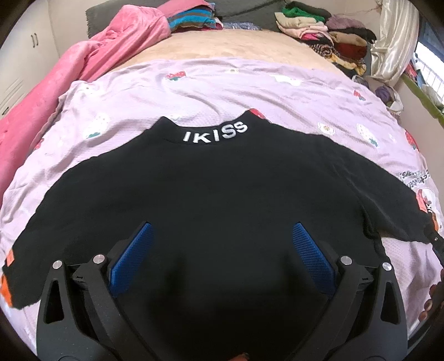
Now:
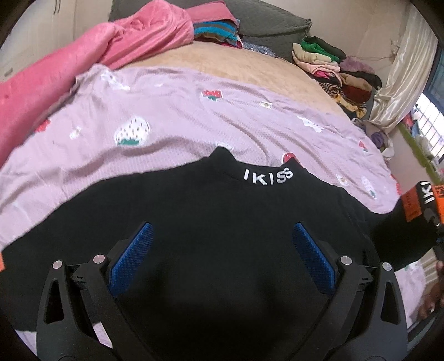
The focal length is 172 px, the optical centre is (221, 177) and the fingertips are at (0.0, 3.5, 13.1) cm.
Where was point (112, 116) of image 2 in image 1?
[83, 119]
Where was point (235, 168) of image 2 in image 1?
[175, 133]
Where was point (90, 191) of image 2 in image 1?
[61, 179]
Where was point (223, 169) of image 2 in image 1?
[163, 136]
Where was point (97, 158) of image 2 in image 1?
[68, 154]
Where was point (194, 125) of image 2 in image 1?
[150, 107]
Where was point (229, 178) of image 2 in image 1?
[168, 143]
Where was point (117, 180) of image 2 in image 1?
[79, 166]
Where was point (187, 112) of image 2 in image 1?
[145, 98]
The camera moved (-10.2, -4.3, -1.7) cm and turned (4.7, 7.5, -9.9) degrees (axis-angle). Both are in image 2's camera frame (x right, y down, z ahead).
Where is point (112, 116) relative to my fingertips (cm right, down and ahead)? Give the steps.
Match in image 1: (83, 119)
Lens distortion: too large to triangulate
Depth ≈ 24.7 cm
Right of the camera ≈ -19.5 cm
Down from the camera ≈ -10.9 cm
From the fingertips = (right, down, depth) − fingertips = (-19.5, -10.9, 24.7) − (0.0, 3.5, 13.1) = (-19.5, -14.4, 11.6) cm
Between the fingers? no
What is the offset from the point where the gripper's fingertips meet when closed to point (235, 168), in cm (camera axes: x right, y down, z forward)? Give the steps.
Match in image 1: (175, 133)
Lens distortion: small
Without the rotation = (175, 133) rotated by (-4.7, -7.5, 9.9) degrees = (159, 137)
Disparity in x = 159 − 235 = -76 px
Pixels from centre = 159 − 221 = -62 px
Depth = (focal length × move right − pixels from centre × move ahead) / disparity = (172 × (-10.2) − (-62) × (-1.7)) / (-76) = (-1754.4 − 105.4) / (-76) = -1859.8 / (-76) = 24.5 cm
Right of the camera = (x − centre x) × depth / focal length = (235 − 221) × 24.5 / 172 = 2.0 cm
Down from the camera = (y − centre y) × depth / focal length = (168 − 177) × 24.5 / 172 = -1.3 cm
From the fingertips = (right, down, depth) − fingertips = (2.0, -1.3, 24.5) − (0.0, 3.5, 13.1) = (2.0, -4.8, 11.4) cm
Between the fingers? no
